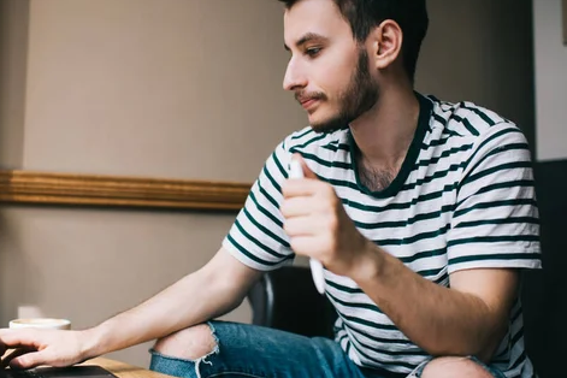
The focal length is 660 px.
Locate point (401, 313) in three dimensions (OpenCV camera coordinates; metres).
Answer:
(0.16, 0.17, 0.90)

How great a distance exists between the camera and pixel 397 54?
4.26 ft

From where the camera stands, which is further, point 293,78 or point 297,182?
point 293,78

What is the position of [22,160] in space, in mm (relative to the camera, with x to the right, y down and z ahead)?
(-668, -72, 1668)

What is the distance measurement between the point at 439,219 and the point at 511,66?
155 cm

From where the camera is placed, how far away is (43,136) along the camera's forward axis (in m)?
1.70

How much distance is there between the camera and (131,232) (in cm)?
181

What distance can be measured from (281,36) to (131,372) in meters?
1.29

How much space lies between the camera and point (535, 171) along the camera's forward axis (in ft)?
6.85

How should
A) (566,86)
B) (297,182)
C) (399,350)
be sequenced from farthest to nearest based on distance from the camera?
(566,86) → (399,350) → (297,182)

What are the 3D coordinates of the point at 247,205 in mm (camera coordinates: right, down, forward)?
(-76, 34, 1390)

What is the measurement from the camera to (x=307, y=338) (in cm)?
135

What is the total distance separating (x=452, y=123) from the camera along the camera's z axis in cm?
122

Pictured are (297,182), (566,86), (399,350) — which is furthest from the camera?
(566,86)

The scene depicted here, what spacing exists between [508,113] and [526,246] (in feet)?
5.06

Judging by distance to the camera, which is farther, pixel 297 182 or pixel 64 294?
pixel 64 294

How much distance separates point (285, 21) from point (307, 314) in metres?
0.78

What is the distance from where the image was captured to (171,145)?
187 cm

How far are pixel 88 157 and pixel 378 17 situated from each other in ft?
2.89

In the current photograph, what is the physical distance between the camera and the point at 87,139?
1.75 meters

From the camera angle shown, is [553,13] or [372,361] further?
[553,13]

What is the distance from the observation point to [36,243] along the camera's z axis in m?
1.68

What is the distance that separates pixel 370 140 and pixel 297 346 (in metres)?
0.42
